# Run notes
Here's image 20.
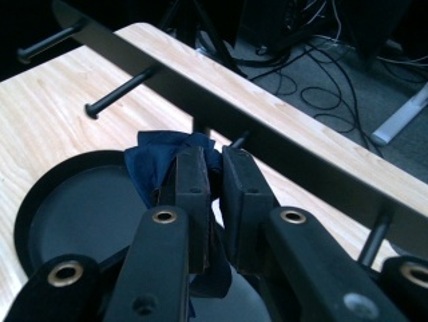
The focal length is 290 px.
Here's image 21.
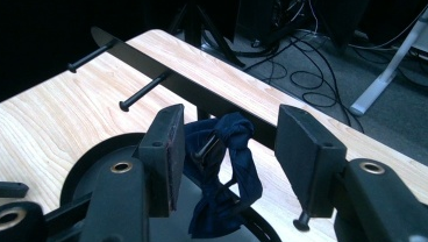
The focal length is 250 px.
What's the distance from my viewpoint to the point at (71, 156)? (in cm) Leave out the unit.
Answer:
36.6
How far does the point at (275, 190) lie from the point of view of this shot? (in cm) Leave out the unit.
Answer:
33.4
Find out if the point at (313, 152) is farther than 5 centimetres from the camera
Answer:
yes
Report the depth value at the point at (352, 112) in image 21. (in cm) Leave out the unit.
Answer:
128.4
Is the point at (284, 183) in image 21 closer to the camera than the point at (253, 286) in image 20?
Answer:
no
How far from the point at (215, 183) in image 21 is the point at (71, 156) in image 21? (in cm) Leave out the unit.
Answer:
26.5
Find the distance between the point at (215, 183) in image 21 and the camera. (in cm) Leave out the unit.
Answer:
20.4
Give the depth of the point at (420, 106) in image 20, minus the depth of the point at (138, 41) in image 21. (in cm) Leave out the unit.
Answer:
81.2
